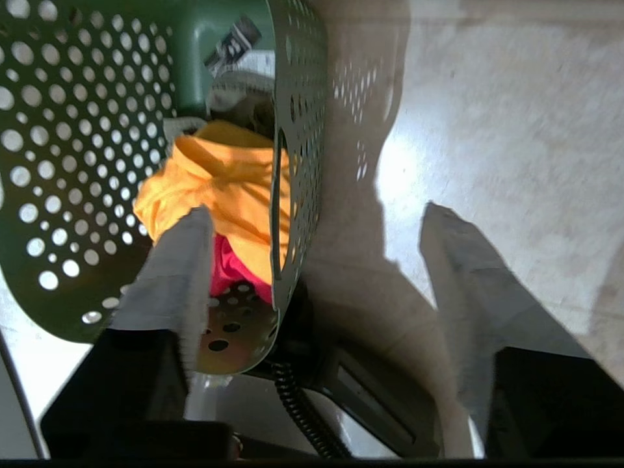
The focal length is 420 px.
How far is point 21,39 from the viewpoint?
1.274ft

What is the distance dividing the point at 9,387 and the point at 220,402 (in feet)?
3.041

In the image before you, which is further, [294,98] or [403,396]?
[403,396]

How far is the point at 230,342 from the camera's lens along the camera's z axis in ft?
1.350

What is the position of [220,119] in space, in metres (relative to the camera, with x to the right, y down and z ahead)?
(-0.132, -0.164, 0.596)

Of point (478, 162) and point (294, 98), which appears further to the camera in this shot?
point (478, 162)

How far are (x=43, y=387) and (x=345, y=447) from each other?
967 millimetres

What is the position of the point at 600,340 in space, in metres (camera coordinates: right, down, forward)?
(0.387, 0.143, 0.586)

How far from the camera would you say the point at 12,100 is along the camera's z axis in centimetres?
39.0

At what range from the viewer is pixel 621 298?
56.1 cm

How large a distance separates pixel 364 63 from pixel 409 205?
198 mm

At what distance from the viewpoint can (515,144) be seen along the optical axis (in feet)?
1.739

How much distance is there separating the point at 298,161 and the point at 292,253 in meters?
0.077

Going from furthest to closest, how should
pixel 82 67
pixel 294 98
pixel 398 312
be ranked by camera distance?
pixel 398 312 → pixel 82 67 → pixel 294 98

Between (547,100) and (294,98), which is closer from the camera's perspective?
(294,98)

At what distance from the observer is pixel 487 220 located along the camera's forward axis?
0.571m

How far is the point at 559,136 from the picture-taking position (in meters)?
0.513

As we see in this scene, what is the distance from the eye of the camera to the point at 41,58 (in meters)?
0.410

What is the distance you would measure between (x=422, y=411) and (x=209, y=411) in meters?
0.296

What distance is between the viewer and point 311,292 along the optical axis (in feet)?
2.239

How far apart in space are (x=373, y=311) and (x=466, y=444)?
0.270 m

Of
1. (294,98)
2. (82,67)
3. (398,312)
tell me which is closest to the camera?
(294,98)

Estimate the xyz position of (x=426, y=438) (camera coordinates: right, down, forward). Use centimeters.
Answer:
(13.2, 23.9, 49.6)
